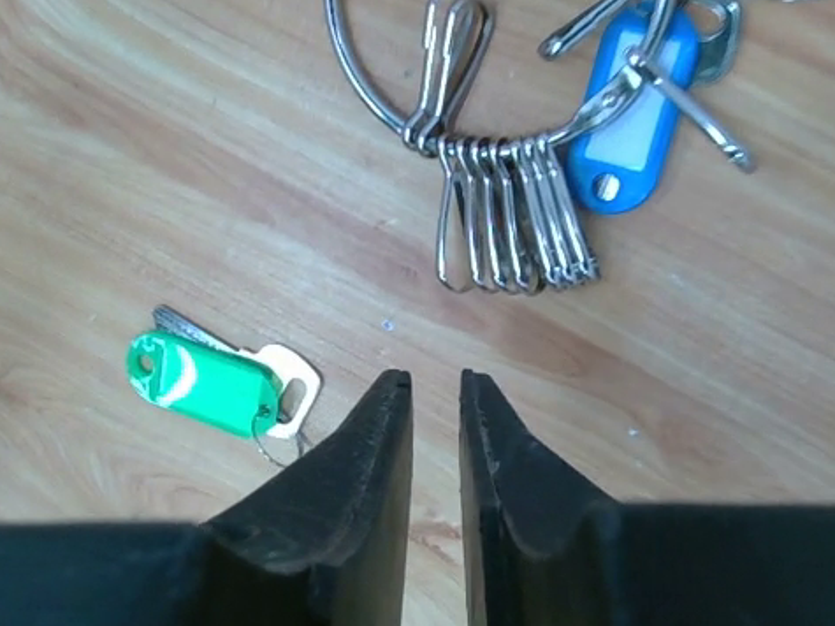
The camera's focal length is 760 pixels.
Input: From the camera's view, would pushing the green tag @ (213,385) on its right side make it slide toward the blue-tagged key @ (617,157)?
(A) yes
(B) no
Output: B
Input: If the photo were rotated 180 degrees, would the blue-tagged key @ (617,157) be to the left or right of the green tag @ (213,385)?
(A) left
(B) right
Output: A
